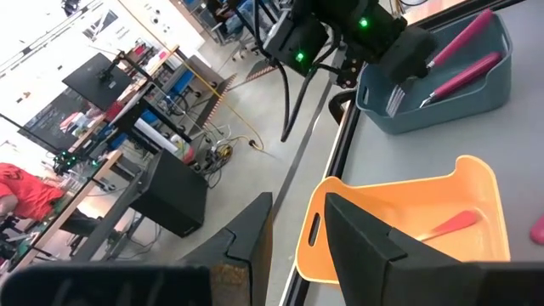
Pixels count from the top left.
If the gripper moves 50cm in the direction it points, is it still short of the rounded orange plastic bin at (412, 204), or not?
Options: No | Yes
-> No
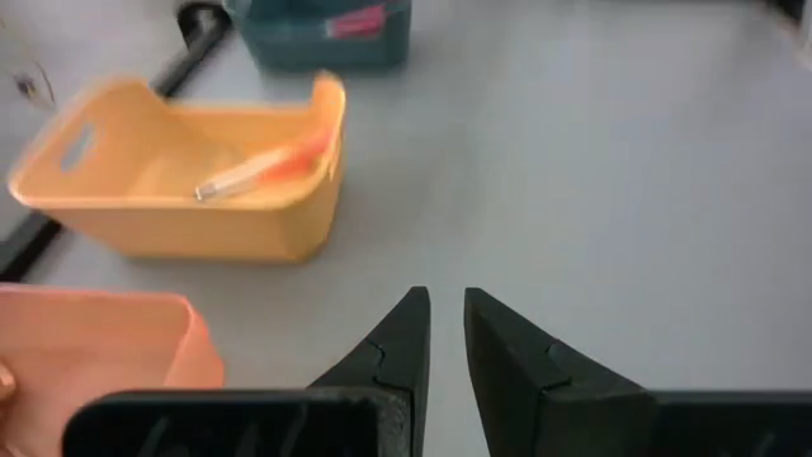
If the gripper moves 10cm in the direction it points, is it still short of the pink bin at (91, 343), or not?
Options: Yes | No
-> Yes
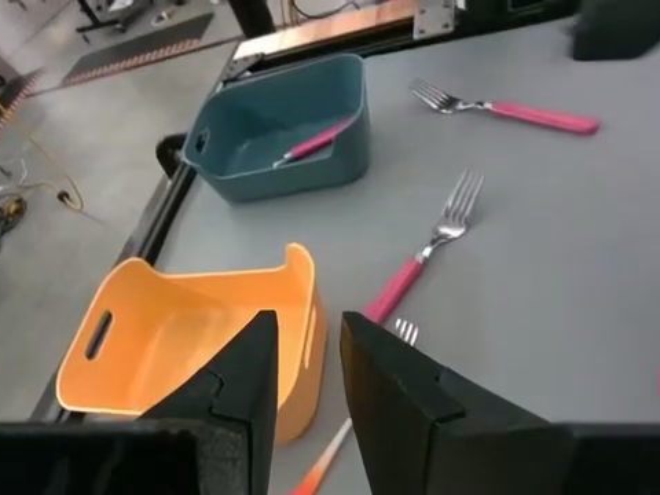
If the gripper moves 60cm in the direction it points, is it still short of the orange bin at (162, 318), or not?
Options: Yes | No
-> No
